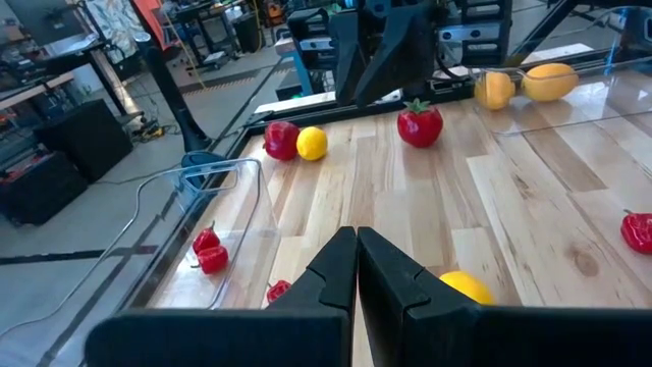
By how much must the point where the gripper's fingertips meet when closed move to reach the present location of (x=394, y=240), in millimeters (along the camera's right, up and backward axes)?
(66, -43, -268)

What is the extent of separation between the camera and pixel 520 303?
282mm

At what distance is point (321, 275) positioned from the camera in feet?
0.23

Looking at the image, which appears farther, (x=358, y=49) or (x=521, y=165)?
(x=521, y=165)

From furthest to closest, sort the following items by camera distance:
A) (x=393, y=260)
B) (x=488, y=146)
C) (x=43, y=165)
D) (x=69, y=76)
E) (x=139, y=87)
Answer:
(x=139, y=87) → (x=69, y=76) → (x=43, y=165) → (x=488, y=146) → (x=393, y=260)

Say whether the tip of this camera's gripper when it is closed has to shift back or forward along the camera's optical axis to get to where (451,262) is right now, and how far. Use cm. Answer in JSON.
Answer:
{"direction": "forward", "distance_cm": 22.4}

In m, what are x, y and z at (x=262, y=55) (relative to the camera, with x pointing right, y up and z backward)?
(-1.025, 2.035, -5.128)

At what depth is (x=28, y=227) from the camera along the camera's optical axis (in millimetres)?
2576

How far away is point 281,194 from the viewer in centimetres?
51.4

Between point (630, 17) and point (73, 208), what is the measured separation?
11.005 ft

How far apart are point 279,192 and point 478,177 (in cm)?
28.7

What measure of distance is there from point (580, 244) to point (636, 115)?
0.28 meters

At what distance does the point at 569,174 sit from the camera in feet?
1.29

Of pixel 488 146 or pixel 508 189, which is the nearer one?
pixel 508 189

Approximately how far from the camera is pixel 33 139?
2.92 m

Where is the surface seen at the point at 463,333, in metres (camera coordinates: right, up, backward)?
(0.016, -0.018, -0.040)

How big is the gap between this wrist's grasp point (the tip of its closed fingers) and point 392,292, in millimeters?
44

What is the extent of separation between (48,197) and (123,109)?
1.50m

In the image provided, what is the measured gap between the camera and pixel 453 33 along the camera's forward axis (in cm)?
24.2

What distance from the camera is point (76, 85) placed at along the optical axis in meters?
3.44

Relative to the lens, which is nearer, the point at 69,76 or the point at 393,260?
the point at 393,260

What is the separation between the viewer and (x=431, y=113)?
497 mm

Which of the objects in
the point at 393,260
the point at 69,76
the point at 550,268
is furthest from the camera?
the point at 69,76

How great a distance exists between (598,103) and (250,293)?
0.57 meters

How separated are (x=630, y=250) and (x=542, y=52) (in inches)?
21.08

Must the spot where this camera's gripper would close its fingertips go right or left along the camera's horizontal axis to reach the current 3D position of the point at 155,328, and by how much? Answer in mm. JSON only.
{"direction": "left", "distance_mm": 29}

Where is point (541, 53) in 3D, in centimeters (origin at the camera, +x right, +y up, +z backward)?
(43.9, 27.3, -67.2)
